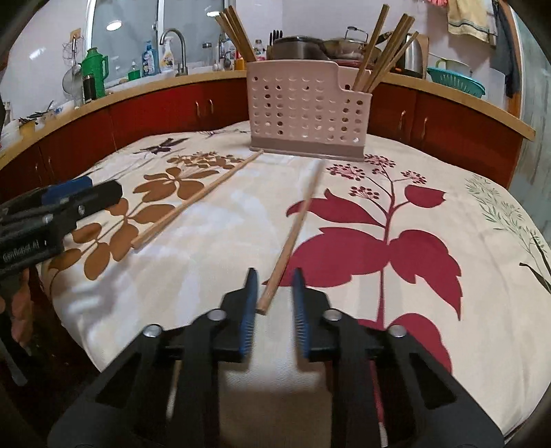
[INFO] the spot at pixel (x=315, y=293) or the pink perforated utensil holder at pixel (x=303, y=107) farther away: the pink perforated utensil holder at pixel (x=303, y=107)
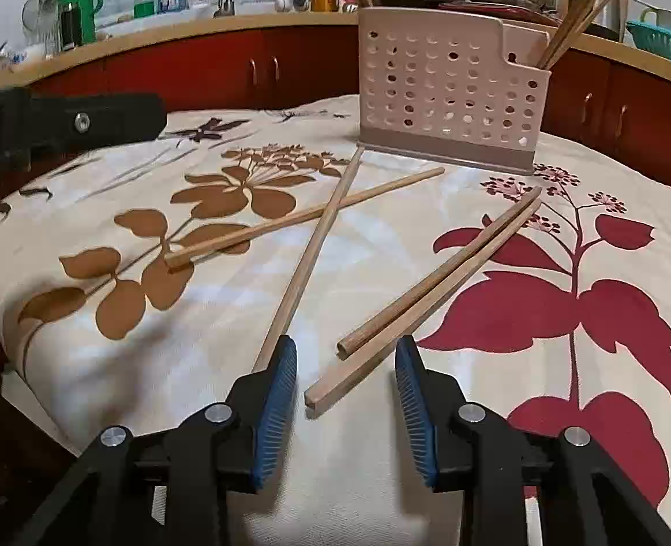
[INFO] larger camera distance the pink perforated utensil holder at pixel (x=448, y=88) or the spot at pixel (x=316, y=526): the pink perforated utensil holder at pixel (x=448, y=88)
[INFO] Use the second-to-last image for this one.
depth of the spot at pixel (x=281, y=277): 13.4 cm
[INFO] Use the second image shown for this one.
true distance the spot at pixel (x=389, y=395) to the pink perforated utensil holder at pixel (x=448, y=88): 27.4 cm
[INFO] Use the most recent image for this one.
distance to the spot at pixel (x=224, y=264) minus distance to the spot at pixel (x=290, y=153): -14.1 cm
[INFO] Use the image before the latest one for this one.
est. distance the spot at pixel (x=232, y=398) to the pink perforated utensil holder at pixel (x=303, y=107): 32.2 cm
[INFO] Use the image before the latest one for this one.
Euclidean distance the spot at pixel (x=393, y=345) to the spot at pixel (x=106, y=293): 17.9 cm
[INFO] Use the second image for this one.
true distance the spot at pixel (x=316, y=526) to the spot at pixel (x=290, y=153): 32.4 cm
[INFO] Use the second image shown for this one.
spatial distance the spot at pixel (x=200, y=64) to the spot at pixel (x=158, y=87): 11.5 cm
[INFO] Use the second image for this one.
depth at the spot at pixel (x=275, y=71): 82.8 cm
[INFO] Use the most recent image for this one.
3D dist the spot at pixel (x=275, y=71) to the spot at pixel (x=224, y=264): 82.5 cm
